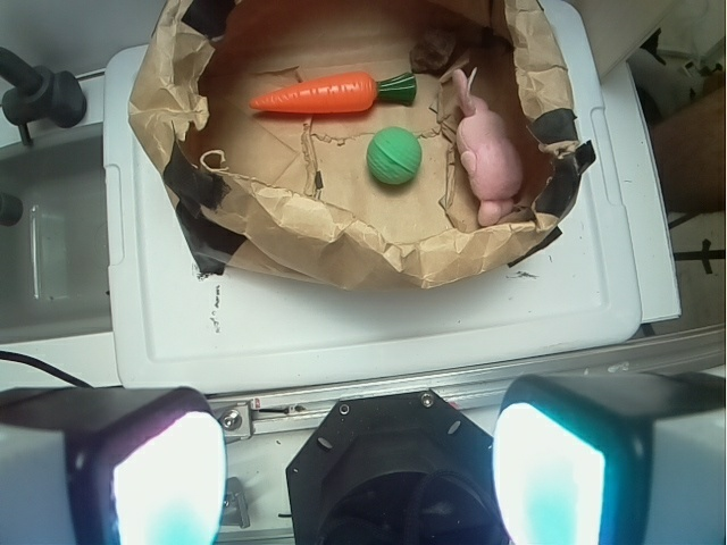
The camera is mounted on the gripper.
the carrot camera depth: 29 centimetres
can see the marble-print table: no
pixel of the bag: column 342, row 233
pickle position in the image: no pickle visible
